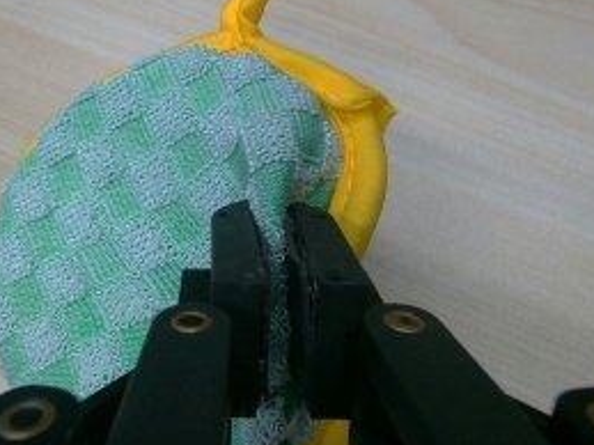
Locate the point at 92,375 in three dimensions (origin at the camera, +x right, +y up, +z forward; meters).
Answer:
(-0.047, -0.035, 0.109)

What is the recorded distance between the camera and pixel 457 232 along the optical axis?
165 mm

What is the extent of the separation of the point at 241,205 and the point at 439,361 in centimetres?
5.6

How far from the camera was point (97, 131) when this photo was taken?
13.5 centimetres

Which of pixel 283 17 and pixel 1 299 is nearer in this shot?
pixel 1 299

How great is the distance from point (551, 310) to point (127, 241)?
122mm

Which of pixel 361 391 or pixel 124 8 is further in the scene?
pixel 124 8

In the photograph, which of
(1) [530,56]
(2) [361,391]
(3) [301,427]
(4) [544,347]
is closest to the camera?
(2) [361,391]

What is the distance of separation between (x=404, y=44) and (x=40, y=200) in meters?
0.136

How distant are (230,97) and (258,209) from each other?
3.4 cm

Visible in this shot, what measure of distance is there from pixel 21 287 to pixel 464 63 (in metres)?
0.161

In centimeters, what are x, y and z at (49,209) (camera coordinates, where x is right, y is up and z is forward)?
(-6.9, 0.3, 13.1)

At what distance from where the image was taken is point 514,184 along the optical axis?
0.168m

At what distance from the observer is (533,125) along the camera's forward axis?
17.4cm

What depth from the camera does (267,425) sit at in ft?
0.301

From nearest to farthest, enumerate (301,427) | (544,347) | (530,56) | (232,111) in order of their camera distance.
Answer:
1. (301,427)
2. (232,111)
3. (544,347)
4. (530,56)

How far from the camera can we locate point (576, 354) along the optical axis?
153 mm

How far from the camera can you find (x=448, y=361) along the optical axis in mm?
66

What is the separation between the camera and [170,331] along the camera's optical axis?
0.223 ft

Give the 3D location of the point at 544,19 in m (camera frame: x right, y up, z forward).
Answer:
(0.085, 0.071, 0.186)

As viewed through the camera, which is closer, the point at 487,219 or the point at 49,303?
the point at 49,303

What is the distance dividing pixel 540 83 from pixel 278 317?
136 mm

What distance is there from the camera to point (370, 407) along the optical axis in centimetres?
7.4
